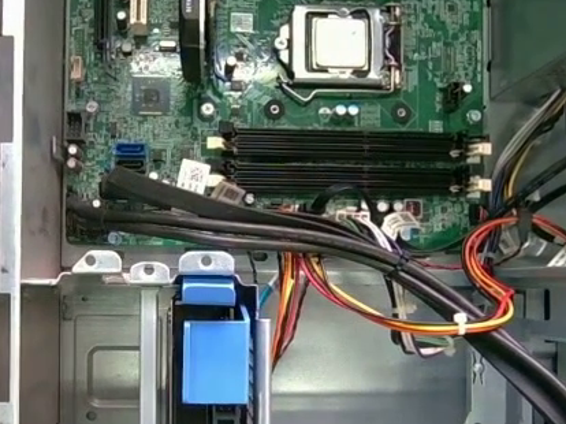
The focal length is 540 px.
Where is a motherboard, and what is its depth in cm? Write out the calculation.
Pixel: (260, 74)
Endpoints: (66, 91), (483, 94)
Span in the image = √((483 − 66)² + (94 − 91)²) = 417 px
Physical span ≈ 24.6 cm
Distance from the camera = focal length × physical span ÷ span in the image = 540 × 24.6 ÷ 417 = 31.9 cm
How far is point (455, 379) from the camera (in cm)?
33.3
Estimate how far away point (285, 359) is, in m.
0.329
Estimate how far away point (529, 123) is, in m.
0.310
